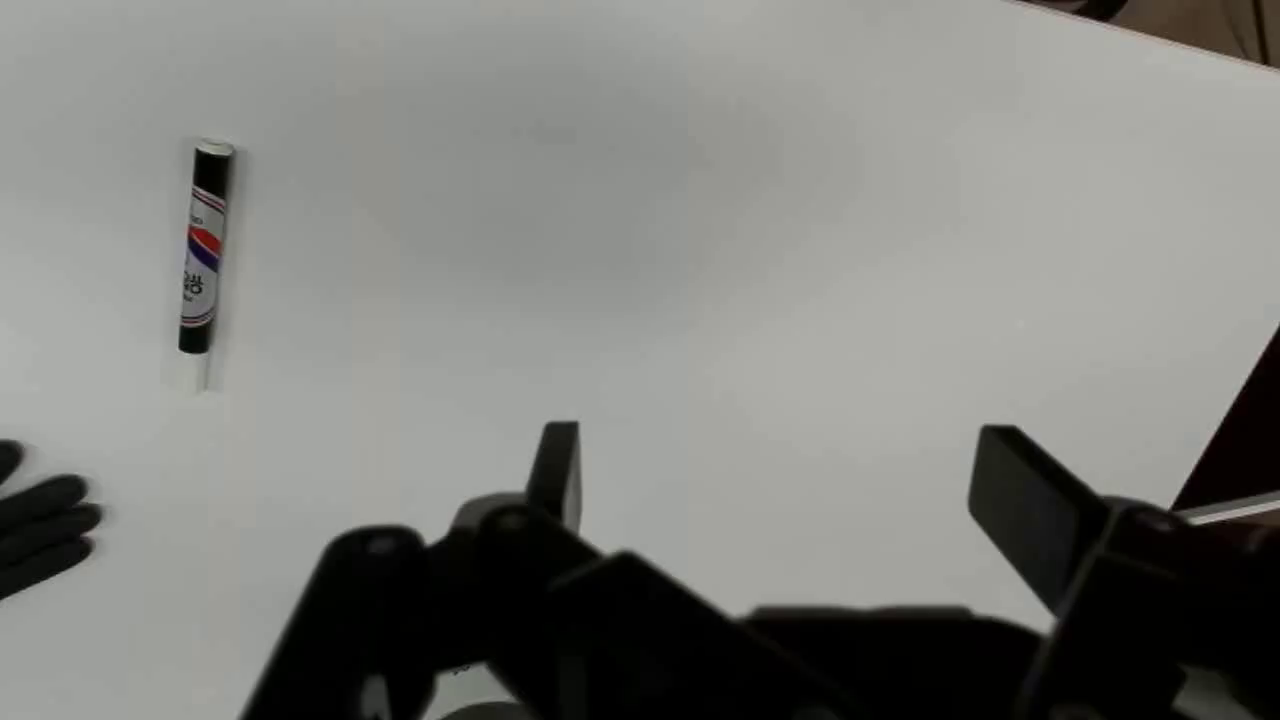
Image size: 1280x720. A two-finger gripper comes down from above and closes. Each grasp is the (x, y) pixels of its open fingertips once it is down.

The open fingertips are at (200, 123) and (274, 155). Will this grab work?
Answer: No

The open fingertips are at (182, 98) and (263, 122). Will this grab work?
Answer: No

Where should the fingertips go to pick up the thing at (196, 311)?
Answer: [[170, 243], [246, 261]]

